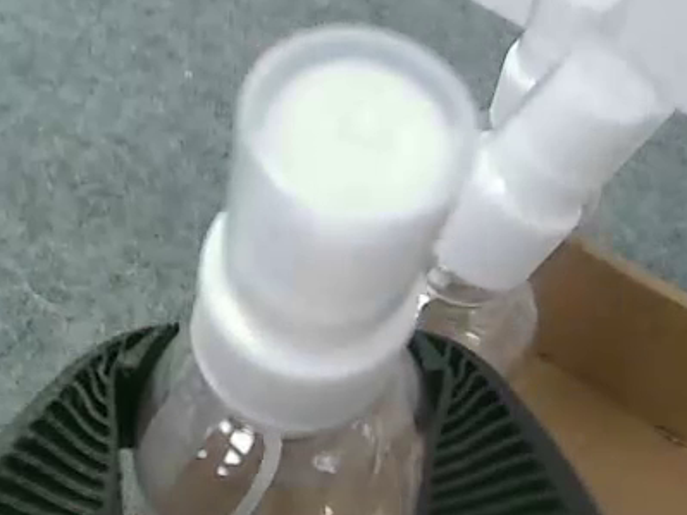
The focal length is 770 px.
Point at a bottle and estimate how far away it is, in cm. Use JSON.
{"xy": [589, 116], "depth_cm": 14.7}
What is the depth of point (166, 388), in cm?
10.7
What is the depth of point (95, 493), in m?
0.09
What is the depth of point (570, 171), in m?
0.15
